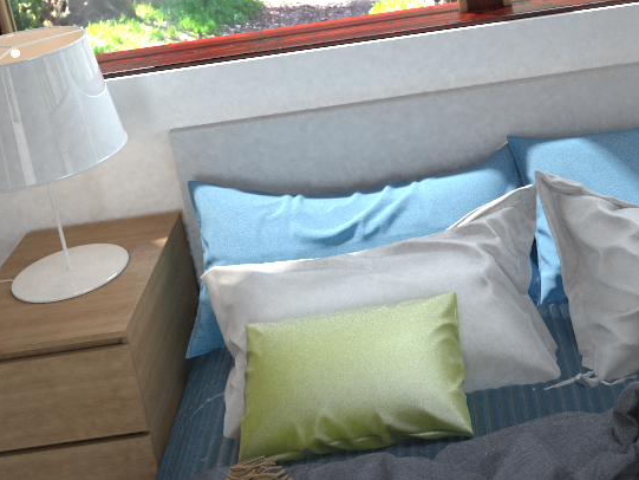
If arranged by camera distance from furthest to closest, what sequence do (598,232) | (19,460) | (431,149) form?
(431,149) > (19,460) > (598,232)

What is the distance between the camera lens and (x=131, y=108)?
282 centimetres

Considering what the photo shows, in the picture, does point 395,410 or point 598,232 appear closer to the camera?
point 395,410

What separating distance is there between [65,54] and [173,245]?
0.65 meters

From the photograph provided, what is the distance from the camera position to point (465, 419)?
2.14m

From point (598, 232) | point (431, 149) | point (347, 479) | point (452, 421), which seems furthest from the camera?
point (431, 149)

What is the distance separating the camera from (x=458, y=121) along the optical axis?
2.73 metres

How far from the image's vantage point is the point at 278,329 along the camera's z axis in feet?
7.56

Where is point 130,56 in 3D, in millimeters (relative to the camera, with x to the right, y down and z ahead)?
(-528, -511, 2902)

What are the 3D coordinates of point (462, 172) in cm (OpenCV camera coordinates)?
(37, -17, 268)

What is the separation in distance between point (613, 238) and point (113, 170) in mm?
1376

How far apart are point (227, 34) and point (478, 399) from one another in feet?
4.03

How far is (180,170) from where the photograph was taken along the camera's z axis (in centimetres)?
285

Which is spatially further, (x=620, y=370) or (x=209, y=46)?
(x=209, y=46)

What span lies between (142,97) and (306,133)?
1.48 ft

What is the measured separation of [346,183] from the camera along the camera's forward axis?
2.84 metres

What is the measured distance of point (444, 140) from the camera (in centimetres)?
276

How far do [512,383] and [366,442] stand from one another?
348 mm

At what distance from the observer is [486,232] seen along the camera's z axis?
240 centimetres

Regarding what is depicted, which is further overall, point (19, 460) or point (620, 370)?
point (19, 460)

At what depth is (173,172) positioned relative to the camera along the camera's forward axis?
290 centimetres

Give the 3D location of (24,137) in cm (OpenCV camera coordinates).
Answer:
(-65, -23, 234)

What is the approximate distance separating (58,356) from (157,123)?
710mm
